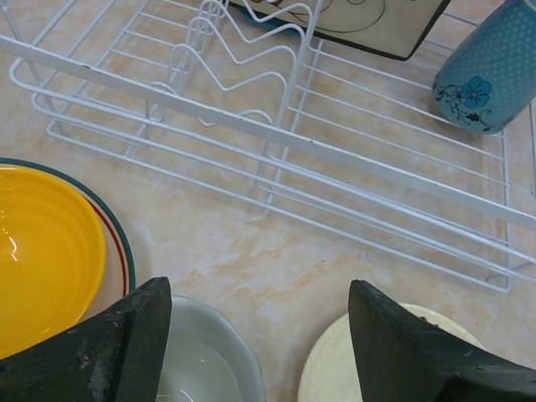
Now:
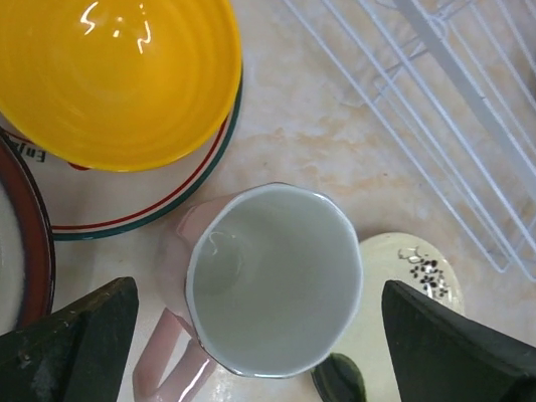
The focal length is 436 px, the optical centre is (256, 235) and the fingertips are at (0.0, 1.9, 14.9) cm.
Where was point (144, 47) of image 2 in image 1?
[17, 255]
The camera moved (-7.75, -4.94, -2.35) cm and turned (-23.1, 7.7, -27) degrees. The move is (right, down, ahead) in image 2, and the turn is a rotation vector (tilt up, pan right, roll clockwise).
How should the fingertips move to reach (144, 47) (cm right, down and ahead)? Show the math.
In image 1: (17, 255)
Lens distortion: small
Without the rotation = (17, 255) rotated by (23.1, -7.7, 27) degrees = (-35, -87)
Parallax in x = -35 − 144 = -179 px
Pixels from centre = -35 − 256 = -291 px
Depth = (focal length × move right − pixels from centre × move ahead) / parallax = (436 × (-7.75) − (-291) × (-2.35)) / (-179) = (-3379 − 683.85) / (-179) = -4062.85 / (-179) = 22.7 cm
Right of the camera = (x − centre x) × depth / focal length = (144 − 256) × 22.7 / 436 = -5.8 cm
Down from the camera = (y − centre y) × depth / focal length = (47 − 235) × 22.7 / 436 = -9.8 cm
Offset = (right, down, depth) − fingertips = (-5.8, -9.8, 22.7) − (0.0, 1.9, 14.9) = (-5.8, -11.7, 7.8) cm
If I closed now, would that point be between the fingertips? no
